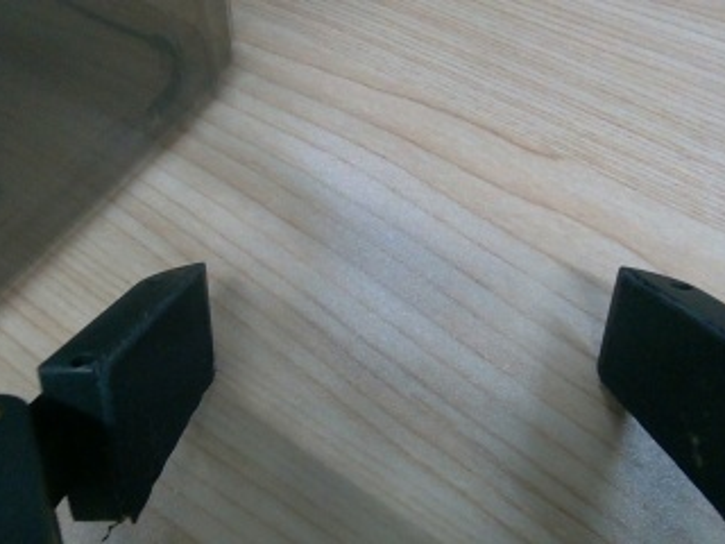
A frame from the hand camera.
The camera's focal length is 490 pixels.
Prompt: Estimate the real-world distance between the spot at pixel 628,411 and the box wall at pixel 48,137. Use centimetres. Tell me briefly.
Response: Around 15.0 centimeters, point to point.

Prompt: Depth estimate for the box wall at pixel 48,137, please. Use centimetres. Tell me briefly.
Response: Close to 12.8 centimeters.

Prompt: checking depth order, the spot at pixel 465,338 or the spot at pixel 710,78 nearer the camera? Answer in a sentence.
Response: The spot at pixel 465,338 is nearer.

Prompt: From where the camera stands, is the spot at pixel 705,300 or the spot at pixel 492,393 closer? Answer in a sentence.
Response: The nearer one is the spot at pixel 705,300.

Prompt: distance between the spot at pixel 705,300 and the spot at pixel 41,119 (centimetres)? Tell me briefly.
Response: Roughly 15.3 centimeters in a straight line.

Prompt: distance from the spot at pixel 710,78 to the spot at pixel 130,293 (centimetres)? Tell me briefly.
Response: roughly 16.2 centimeters

